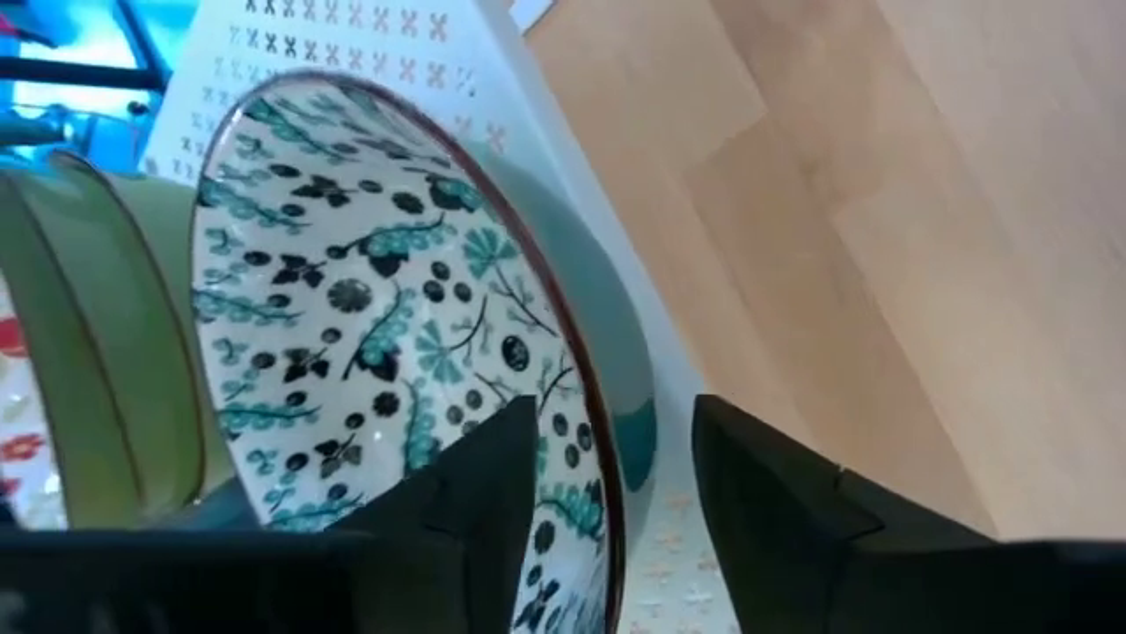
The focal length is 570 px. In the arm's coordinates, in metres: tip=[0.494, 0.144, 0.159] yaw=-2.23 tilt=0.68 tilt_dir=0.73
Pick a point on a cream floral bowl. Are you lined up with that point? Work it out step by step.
Cream floral bowl: pixel (384, 323)
Where the gripper would land if lowered straight down: (663, 397)
Gap right in the image ≈ -0.077 m
Gap up in the image ≈ 0.008 m
Image right, in the arm's axes = (cos(yaw), sin(yaw)) = (cos(-2.23), sin(-2.23)) = (-0.612, -0.790)
Image up, in the arm's axes = (-sin(yaw), cos(yaw)) = (0.790, -0.612)
Move = gap right × image right + gap up × image up = -0.077 × (-0.612, -0.790) + 0.008 × (0.790, -0.612) = (0.053, 0.056) m
New position = tip + move = (0.494, 0.144) + (0.053, 0.056) = (0.547, 0.200) m
Distance to move = √(0.053² + 0.056²) = 0.077 m
Lined up (within 0.02 m)? 0.077 ≥ 0.02, so no
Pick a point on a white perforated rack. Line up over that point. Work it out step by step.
White perforated rack: pixel (440, 50)
Where the gripper would land if lowered straight down: (663, 397)
Gap right in the image ≈ -0.061 m
Gap up in the image ≈ 0.077 m
Image right, in the arm's axes = (cos(yaw), sin(yaw)) = (cos(-2.23), sin(-2.23)) = (-0.612, -0.790)
Image up, in the arm's axes = (-sin(yaw), cos(yaw)) = (0.790, -0.612)
Move = gap right × image right + gap up × image up = -0.061 × (-0.612, -0.790) + 0.077 × (0.790, -0.612) = (0.098, 0.001) m
New position = tip + move = (0.494, 0.144) + (0.098, 0.001) = (0.592, 0.145) m
Distance to move = √(0.098² + 0.001²) = 0.098 m
Already lined up (within 0.02 m)? 0.098 ≥ 0.02, so no
